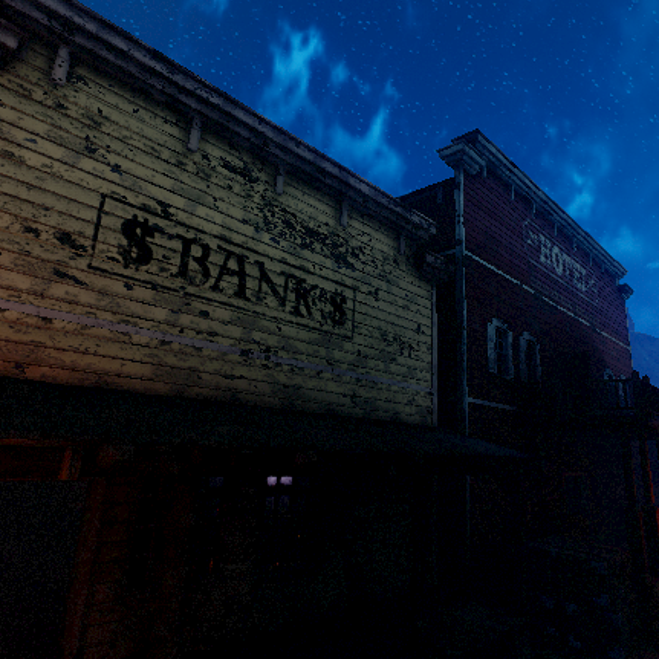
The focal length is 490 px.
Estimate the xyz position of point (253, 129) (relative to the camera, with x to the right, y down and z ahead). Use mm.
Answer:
(-1266, -3328, 7897)

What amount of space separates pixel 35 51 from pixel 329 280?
556 cm

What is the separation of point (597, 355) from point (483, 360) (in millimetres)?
9794

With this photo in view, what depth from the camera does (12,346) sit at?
5.43 meters

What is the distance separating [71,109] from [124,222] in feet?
5.07

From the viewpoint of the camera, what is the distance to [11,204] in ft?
18.2

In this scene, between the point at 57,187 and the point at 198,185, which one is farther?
the point at 198,185

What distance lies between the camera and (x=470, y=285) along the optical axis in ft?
43.9

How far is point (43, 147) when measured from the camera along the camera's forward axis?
19.1 feet

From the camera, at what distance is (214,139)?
765 centimetres

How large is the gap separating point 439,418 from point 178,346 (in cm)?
795

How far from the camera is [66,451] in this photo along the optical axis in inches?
151

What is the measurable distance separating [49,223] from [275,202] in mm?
3718

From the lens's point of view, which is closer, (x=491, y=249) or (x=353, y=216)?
(x=353, y=216)

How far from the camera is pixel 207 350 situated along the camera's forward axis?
7.17m

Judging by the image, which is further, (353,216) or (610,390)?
(610,390)

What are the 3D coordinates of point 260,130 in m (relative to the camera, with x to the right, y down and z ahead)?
(-1.15, -3.32, 7.94)

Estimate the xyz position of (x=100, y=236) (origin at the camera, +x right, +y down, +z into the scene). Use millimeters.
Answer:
(-2947, -1209, 6216)

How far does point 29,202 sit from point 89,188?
740 mm

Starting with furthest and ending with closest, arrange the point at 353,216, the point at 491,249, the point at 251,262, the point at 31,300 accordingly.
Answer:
the point at 491,249, the point at 353,216, the point at 251,262, the point at 31,300

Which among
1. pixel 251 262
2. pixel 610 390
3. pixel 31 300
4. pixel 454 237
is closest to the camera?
pixel 31 300

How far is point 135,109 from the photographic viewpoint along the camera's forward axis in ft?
22.1

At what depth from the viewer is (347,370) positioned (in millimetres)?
9270
